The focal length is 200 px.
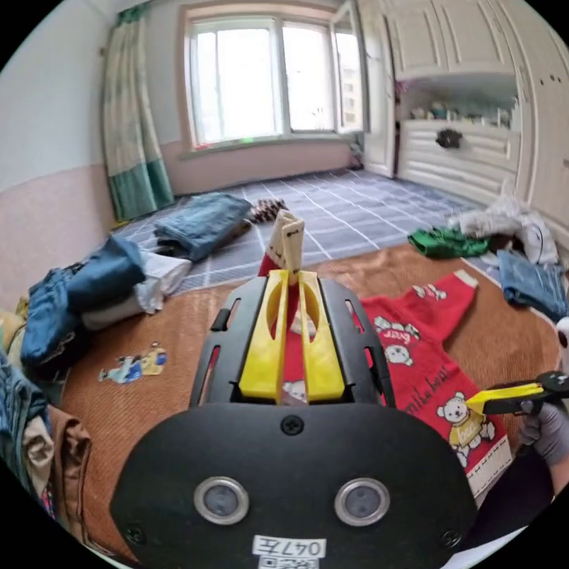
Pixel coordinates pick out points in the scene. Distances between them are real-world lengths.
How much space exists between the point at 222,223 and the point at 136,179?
1664 millimetres

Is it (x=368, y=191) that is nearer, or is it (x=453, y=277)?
(x=453, y=277)

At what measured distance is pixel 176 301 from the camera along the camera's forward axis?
644 mm

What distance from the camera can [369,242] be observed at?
880 millimetres

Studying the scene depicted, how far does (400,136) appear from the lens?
152.9 cm

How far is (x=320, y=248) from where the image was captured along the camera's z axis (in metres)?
0.872

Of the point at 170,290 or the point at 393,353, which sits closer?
the point at 393,353

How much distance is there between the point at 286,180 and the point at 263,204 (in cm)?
131.2

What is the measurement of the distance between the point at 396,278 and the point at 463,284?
0.907 feet

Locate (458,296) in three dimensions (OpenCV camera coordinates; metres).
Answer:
(0.586, 0.051, 0.514)

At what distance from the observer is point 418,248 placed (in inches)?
30.12

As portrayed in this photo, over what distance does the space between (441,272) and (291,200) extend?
1253 millimetres

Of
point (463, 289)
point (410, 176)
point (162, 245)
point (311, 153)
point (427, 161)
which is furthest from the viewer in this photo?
point (311, 153)

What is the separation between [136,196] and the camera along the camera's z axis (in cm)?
169.9

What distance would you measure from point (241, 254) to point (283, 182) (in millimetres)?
1723

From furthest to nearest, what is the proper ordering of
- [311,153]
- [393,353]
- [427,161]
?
[311,153], [427,161], [393,353]

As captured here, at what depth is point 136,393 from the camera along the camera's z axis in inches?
14.60

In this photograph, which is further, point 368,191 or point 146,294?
point 368,191

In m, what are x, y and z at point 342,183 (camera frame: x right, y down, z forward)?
(0.626, -1.087, 1.925)

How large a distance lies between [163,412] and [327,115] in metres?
3.554

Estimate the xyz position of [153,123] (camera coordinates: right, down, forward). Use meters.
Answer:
(-1.578, -1.845, 1.561)

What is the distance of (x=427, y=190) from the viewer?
4.962 ft

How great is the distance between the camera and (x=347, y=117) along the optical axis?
2038mm
